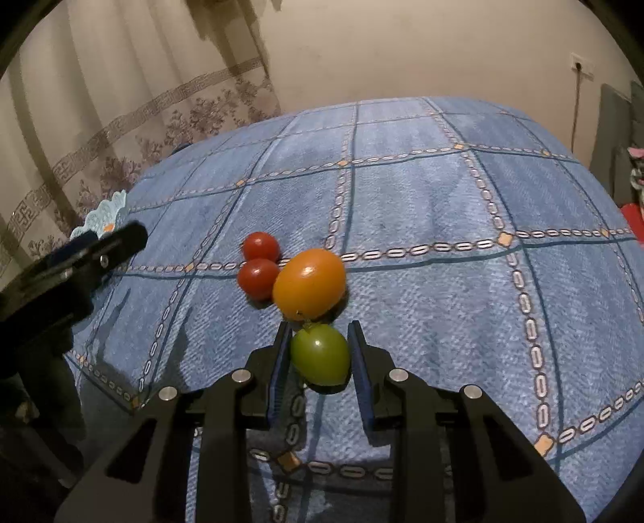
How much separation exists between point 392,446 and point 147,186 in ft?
1.801

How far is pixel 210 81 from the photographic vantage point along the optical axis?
59.1 cm

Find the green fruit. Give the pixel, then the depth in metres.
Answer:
(320,354), 0.103 metres

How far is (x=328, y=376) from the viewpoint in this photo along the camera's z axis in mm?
104

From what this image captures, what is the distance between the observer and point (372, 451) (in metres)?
0.089

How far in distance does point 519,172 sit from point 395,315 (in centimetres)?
19.1

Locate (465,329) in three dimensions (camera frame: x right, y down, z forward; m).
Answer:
(0.077, 0.033, 0.111)

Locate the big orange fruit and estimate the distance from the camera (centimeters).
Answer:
(308, 282), 12.6 centimeters

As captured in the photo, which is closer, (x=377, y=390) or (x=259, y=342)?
(x=377, y=390)

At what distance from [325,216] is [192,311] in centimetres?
13.0

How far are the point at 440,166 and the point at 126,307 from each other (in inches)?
13.27

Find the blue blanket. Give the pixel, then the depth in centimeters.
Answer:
[423,209], 17.2 centimeters

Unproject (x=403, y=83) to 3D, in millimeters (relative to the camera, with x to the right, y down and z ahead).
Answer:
(345, -754, 773)

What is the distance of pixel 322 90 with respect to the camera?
0.887 metres

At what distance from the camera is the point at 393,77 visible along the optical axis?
76.6cm

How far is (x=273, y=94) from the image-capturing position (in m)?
0.923

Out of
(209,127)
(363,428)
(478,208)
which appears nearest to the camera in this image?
(363,428)

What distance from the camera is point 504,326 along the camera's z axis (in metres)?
0.103

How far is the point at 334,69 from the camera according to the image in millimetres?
799

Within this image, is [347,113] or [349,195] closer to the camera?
[349,195]
